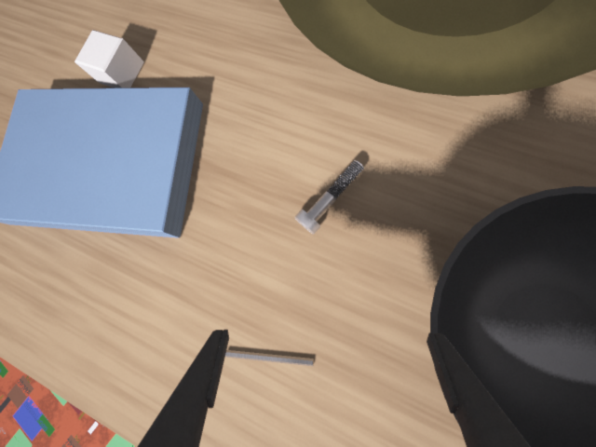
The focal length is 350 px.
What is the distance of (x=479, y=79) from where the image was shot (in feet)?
0.631

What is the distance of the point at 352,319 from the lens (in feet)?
0.644

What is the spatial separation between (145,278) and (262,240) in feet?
0.258

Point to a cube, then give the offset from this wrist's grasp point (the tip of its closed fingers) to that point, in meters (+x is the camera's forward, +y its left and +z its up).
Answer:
(109, 60), offset (0.106, 0.135, 0.148)

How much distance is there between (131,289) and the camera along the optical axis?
0.734 feet

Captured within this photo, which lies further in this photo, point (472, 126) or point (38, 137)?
point (38, 137)

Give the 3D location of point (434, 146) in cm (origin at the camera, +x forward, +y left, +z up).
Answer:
(20.9, -8.1, 4.5)

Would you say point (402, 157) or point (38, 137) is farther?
point (38, 137)

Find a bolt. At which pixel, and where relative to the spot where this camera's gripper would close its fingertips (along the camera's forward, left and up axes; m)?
[328, 198], offset (0.074, -0.007, 0.054)

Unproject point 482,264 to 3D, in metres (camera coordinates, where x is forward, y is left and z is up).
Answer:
(0.178, -0.093, -0.021)

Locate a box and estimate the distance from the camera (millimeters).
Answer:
(100, 159), 223 millimeters

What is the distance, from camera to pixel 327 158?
22.0 centimetres

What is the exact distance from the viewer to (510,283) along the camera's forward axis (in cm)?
18.2

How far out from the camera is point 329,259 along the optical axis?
0.206m

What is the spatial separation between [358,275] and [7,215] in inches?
8.84

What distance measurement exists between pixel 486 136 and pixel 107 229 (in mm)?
235

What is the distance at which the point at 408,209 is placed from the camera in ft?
0.670

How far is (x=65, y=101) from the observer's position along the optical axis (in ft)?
0.783

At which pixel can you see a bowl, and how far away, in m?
[529, 312], 0.178 m

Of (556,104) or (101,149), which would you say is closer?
(556,104)

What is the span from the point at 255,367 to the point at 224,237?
0.079 m
